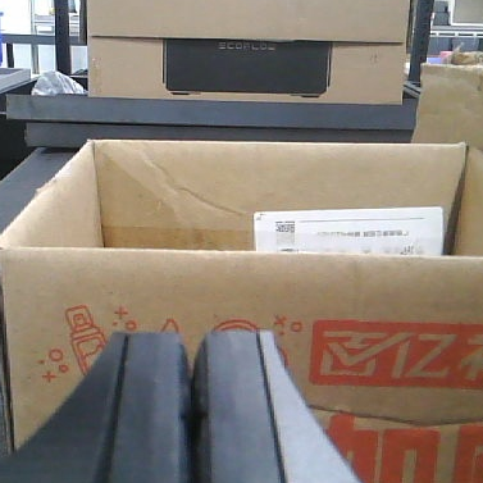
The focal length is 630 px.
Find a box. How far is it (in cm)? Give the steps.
Position in the image: (285, 23)
Edges: (88, 21), (406, 26)
Size in the image = √((406 - 88)² + (26 - 21)²) = 318 px
Physical size ≈ 47.5 cm
Distance from the camera = focal length × physical size / size in the image = 630 × 47.5 / 318 = 94.1 cm
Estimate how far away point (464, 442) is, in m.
0.224
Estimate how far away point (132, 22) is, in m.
0.935
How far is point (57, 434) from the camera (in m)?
0.076
